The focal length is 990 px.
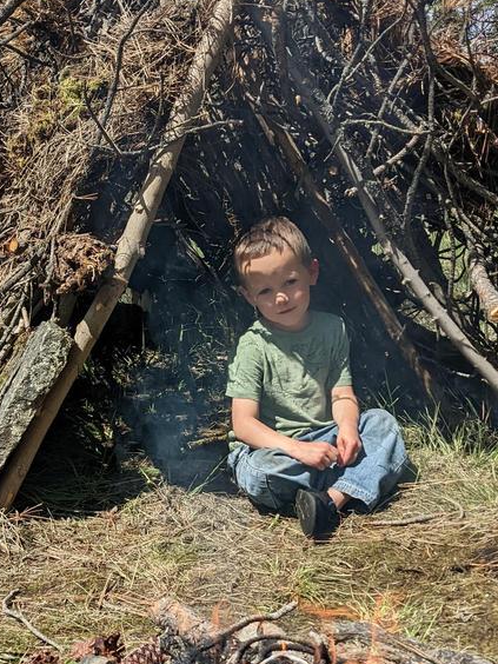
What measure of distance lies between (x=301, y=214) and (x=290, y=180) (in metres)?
0.20

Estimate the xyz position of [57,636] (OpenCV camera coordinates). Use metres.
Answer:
(-0.60, 0.95, 3.02)

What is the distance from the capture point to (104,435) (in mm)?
4590

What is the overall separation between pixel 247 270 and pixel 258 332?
0.30 metres

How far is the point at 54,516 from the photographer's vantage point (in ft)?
13.0

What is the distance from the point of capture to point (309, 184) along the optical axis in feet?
14.5

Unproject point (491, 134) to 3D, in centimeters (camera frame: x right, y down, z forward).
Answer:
(103, -84, 436)

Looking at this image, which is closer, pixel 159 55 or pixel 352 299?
pixel 159 55

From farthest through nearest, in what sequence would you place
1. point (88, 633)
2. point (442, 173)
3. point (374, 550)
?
point (442, 173)
point (374, 550)
point (88, 633)

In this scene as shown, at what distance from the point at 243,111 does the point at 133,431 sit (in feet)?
5.08

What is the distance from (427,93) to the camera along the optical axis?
435 centimetres

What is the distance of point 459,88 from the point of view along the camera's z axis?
171 inches

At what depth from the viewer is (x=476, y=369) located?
4.23 metres

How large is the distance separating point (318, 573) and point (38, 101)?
231 cm

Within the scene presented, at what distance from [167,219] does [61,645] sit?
238 centimetres

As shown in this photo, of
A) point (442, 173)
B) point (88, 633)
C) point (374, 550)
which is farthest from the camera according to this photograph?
point (442, 173)

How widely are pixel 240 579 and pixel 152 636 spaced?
20.4 inches

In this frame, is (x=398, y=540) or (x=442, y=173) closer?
(x=398, y=540)

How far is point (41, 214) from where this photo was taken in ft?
13.3

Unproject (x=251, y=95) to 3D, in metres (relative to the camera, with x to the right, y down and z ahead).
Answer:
(0.01, -1.01, 4.30)

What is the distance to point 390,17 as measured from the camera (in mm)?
4351

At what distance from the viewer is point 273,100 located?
4.36 meters

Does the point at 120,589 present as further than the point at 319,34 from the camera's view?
No
